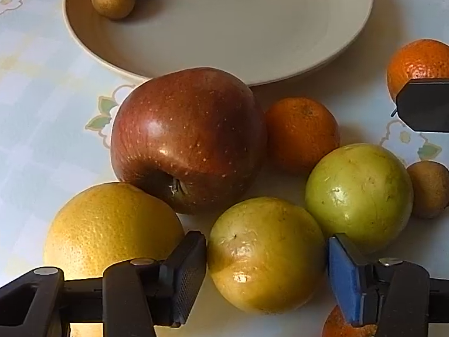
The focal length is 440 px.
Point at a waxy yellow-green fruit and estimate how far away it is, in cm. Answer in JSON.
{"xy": [264, 255], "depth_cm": 12.8}
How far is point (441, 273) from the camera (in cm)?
17.4
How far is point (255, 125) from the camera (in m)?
0.163
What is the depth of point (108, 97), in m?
0.219
